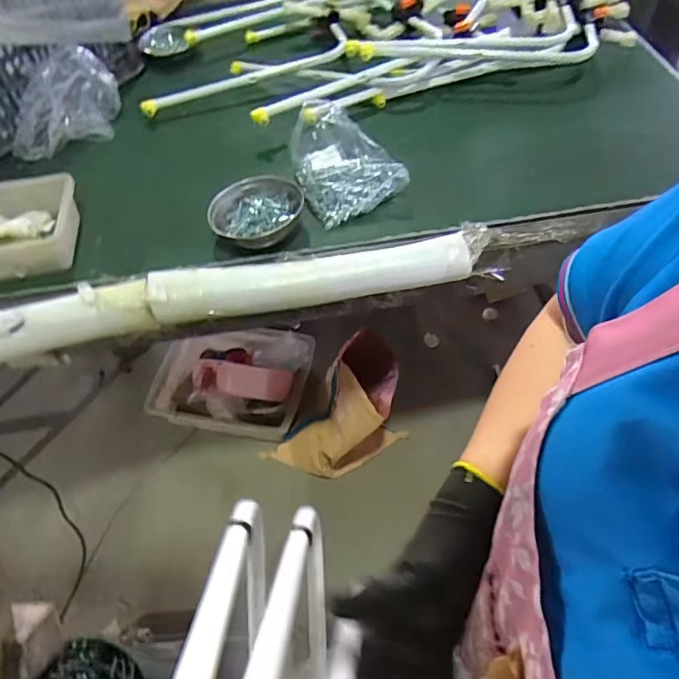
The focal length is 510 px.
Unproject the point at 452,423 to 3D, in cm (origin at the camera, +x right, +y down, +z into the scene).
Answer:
(36.6, 27.3, 160.9)

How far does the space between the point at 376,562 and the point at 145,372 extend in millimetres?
1066

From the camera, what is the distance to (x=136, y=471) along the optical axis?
164.7 cm

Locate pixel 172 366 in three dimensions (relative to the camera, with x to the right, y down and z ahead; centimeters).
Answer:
(-54.3, 8.9, 167.5)

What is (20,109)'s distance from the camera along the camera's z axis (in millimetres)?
1033

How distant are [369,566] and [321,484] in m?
0.315

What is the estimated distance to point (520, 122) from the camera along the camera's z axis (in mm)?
1028

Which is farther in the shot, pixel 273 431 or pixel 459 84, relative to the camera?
pixel 273 431

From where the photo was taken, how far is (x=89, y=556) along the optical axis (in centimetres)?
145.7

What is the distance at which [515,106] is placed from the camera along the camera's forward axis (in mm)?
1076

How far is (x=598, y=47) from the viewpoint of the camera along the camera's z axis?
1.137 meters

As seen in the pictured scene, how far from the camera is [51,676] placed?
509 millimetres

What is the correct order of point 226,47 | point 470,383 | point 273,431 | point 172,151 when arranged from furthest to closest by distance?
point 470,383 > point 273,431 > point 226,47 > point 172,151

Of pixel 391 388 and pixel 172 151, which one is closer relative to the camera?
pixel 172 151

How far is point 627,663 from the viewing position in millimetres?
169

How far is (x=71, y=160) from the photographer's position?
107.7 centimetres

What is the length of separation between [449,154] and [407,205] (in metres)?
0.185

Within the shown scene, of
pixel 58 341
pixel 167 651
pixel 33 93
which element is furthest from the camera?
pixel 33 93

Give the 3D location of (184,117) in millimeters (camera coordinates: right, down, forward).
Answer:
(-328, -469, 1119)

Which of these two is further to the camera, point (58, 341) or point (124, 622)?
point (124, 622)

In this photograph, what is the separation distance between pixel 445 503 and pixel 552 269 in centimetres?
59.4

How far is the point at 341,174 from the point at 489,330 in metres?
1.136

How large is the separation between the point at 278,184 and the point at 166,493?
0.947 m
